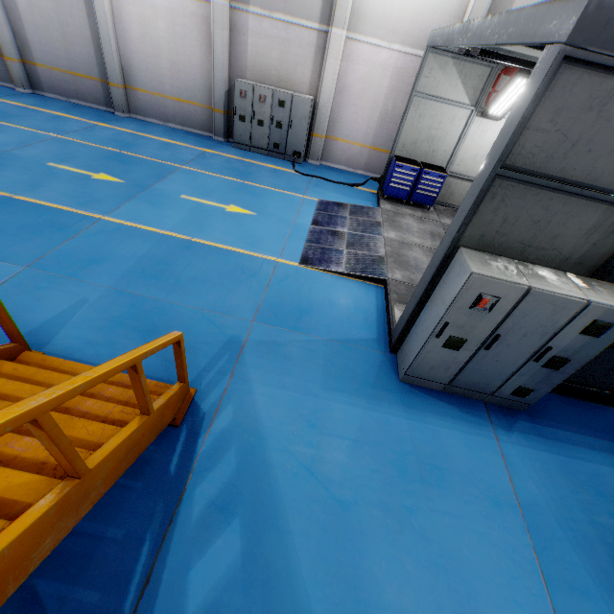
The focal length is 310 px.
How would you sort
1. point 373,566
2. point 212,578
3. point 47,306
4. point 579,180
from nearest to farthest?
point 212,578, point 373,566, point 579,180, point 47,306

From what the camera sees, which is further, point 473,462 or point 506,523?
point 473,462

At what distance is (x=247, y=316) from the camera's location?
5418 millimetres

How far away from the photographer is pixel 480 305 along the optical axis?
3766mm

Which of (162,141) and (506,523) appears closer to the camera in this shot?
(506,523)

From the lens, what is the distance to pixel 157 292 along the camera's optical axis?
545cm

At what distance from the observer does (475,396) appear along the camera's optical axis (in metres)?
4.95

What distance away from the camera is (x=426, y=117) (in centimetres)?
955

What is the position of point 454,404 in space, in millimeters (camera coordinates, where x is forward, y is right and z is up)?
(4840, 2322, -1535)

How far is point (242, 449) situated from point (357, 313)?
3330 millimetres

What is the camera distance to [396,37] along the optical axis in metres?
9.91

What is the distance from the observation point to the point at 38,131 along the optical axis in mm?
9695

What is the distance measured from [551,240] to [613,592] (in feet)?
13.1

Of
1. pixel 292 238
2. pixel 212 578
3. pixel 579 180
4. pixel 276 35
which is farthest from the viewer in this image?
pixel 276 35

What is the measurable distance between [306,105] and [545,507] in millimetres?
12352

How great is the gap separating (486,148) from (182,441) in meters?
11.6

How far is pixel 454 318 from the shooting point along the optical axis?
3979 millimetres

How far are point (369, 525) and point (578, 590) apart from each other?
2.33 m

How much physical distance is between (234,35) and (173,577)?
1405 centimetres

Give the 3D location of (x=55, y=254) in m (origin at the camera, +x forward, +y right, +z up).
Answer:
(5.66, -4.65, 0.96)

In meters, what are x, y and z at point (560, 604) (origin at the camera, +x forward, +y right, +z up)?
(3.19, 2.63, -3.09)

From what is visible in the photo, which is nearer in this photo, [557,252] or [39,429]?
[39,429]

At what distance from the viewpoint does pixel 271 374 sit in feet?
15.1
